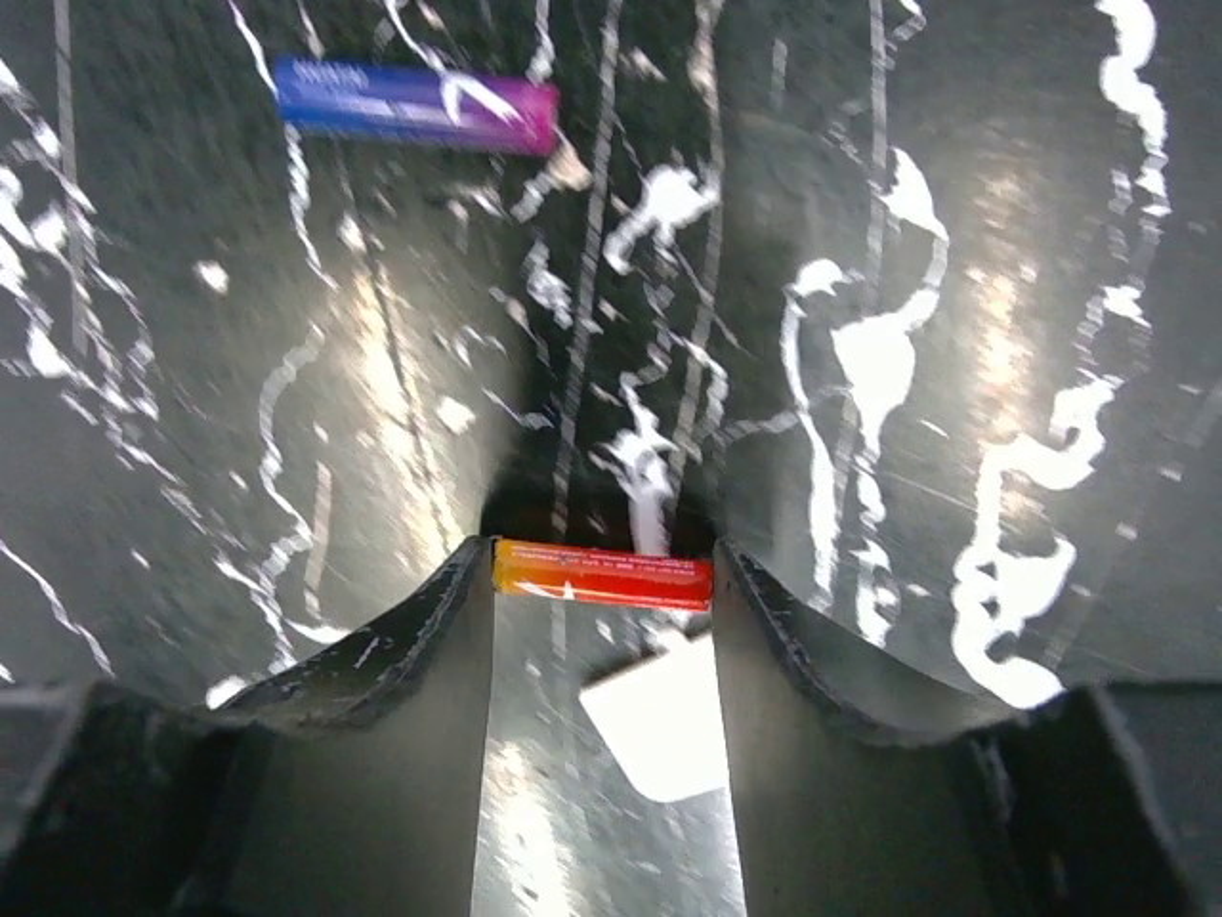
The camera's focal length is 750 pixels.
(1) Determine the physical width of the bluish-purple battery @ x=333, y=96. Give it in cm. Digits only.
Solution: 1.1
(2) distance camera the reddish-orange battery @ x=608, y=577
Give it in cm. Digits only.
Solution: 14.8
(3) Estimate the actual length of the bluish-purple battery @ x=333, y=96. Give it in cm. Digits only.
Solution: 4.3
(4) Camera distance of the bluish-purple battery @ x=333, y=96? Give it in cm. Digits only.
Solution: 11.4
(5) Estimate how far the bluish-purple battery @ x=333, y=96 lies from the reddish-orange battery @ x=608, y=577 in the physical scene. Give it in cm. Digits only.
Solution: 9.6
